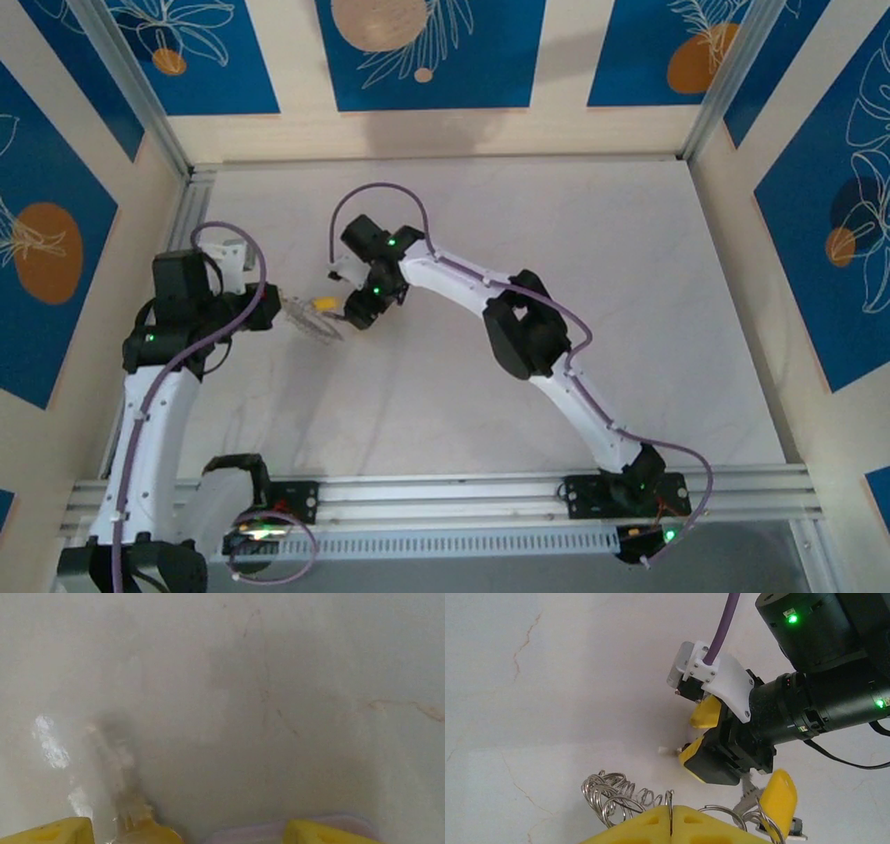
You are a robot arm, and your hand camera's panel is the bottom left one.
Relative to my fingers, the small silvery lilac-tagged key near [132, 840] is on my left.
